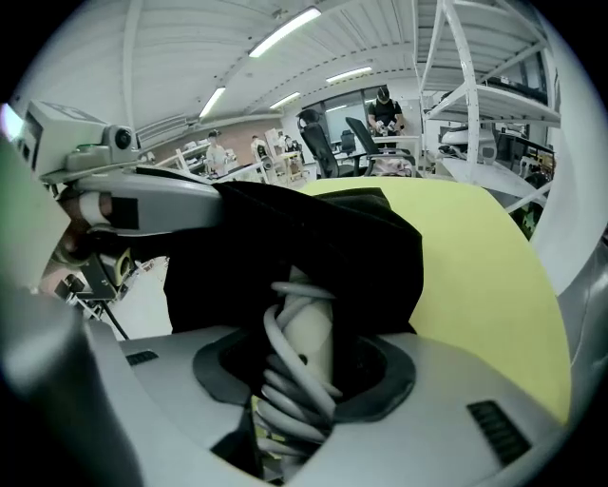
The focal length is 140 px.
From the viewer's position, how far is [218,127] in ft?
11.252

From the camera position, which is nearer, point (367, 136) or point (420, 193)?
point (420, 193)

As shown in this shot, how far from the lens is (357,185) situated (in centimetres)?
41.7

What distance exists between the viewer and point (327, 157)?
1.327 m

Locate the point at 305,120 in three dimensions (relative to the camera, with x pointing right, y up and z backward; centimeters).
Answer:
(0.4, 120.4, -113.9)

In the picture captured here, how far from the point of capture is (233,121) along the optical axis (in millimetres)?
3615

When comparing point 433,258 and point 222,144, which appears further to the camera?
point 222,144

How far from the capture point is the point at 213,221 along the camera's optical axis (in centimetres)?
8.3

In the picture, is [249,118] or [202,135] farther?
[249,118]

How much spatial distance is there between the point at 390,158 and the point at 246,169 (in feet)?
7.017

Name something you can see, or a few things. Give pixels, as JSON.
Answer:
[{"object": "hair dryer", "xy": [303, 351]}]

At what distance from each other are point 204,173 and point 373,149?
14.228 feet

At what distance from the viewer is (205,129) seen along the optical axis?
3.148 meters

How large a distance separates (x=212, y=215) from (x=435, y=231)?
0.967ft

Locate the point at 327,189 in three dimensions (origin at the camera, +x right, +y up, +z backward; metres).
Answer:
(0.074, 0.182, -0.457)

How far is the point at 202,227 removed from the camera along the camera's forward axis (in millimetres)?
78

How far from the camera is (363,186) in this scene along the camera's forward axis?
0.400 meters

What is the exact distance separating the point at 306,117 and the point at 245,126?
4628 mm
